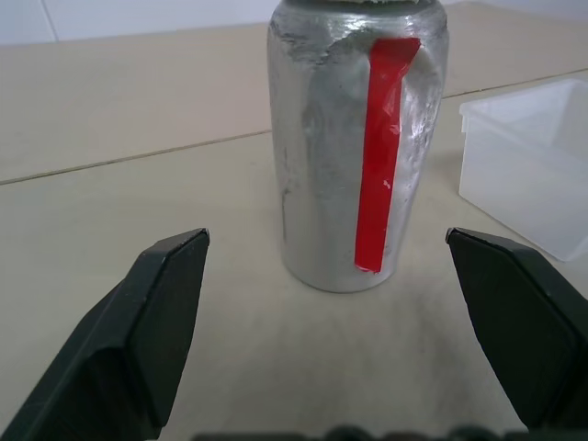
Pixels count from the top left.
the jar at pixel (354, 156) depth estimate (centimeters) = 10.8
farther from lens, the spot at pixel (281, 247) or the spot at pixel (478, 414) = spot at pixel (281, 247)
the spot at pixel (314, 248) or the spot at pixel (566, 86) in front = spot at pixel (314, 248)
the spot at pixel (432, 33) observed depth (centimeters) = 9.3
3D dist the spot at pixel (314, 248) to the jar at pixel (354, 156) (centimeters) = 4.0
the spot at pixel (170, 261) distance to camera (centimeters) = 7.5
